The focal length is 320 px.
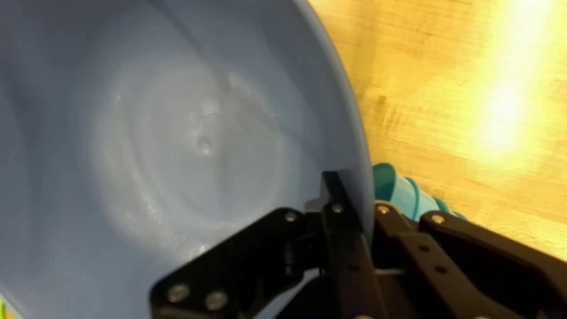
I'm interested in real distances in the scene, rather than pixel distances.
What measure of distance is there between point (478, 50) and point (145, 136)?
0.242m

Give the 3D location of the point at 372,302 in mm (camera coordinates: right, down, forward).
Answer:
(20, 32, 73)

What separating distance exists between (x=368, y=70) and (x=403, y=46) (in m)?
0.025

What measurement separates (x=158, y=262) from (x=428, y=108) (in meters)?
0.232

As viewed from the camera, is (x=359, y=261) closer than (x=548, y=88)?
Yes

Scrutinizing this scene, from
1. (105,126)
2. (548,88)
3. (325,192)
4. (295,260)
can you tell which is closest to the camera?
(295,260)

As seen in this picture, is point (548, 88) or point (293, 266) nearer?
point (293, 266)

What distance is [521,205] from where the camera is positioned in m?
0.221

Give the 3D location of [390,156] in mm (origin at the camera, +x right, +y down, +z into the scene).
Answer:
(75, -3, 230)

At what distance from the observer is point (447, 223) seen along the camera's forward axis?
117 millimetres

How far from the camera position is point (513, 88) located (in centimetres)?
20.2

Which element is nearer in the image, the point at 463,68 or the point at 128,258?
the point at 463,68

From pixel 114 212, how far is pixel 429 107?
0.813 ft

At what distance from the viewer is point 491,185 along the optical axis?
22.2 centimetres

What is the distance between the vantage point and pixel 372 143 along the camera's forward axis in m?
0.231

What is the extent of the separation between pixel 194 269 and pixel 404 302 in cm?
5.7

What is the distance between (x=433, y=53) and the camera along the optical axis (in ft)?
0.674

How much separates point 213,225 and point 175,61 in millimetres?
132

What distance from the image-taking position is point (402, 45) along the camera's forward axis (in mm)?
208

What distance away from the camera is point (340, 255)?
0.301 feet

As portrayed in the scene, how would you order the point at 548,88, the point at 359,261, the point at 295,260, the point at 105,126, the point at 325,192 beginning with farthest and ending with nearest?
the point at 105,126
the point at 548,88
the point at 325,192
the point at 295,260
the point at 359,261

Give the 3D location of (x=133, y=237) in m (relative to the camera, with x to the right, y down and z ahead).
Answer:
(-0.121, 0.063, 0.261)

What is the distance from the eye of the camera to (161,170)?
0.266 m
